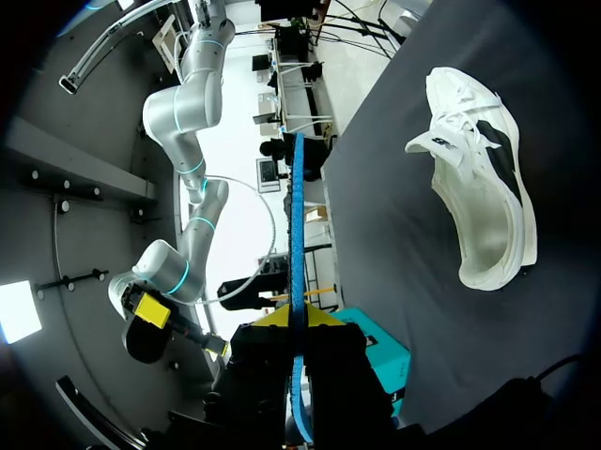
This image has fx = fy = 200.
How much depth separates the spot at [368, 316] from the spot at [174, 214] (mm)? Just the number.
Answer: 2100
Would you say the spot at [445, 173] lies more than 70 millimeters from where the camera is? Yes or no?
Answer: yes
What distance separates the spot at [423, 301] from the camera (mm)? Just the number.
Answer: 344
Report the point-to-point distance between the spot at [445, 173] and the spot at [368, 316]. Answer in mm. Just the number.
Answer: 614
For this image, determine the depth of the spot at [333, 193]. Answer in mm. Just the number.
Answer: 889
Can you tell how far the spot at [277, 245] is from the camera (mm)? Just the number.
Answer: 3231
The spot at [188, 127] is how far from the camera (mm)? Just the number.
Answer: 337
